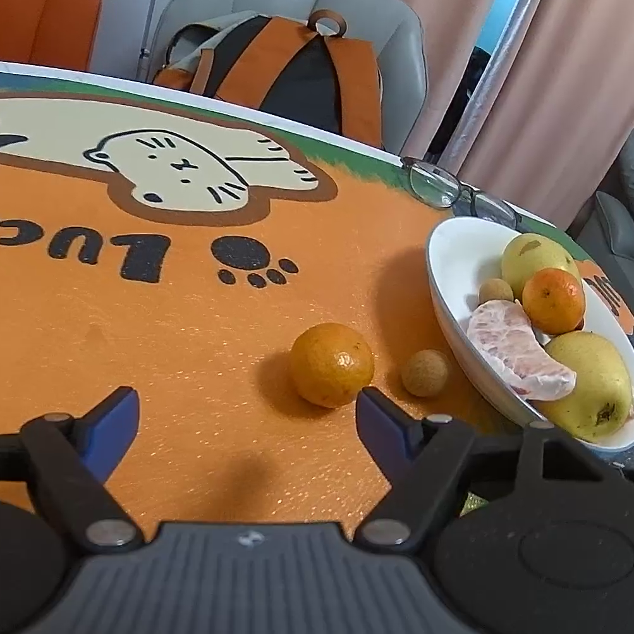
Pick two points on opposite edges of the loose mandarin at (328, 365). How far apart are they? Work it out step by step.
Real span ≈ 4.0 cm
Edge pixels: (299, 396), (360, 333)
Span in the image = √((360 - 299)² + (396 - 333)²) = 88 px
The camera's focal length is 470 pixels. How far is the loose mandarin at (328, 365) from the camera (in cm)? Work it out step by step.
Depth = focal length × real span / span in the image = 470 × 4.0 / 88 = 21.4 cm
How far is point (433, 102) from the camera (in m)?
1.459
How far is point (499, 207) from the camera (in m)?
0.448
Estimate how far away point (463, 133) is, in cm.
151.8
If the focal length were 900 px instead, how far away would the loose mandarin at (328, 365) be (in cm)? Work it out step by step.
Depth = focal length × real span / span in the image = 900 × 4.0 / 88 = 40.9 cm
